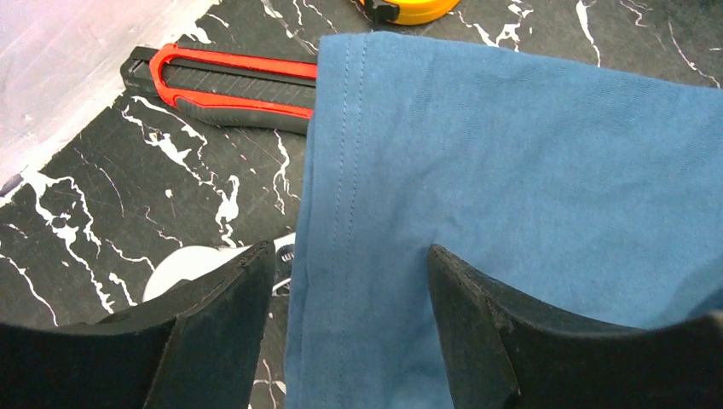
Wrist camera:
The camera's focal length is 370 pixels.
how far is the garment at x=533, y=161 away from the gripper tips 8.4 centimetres
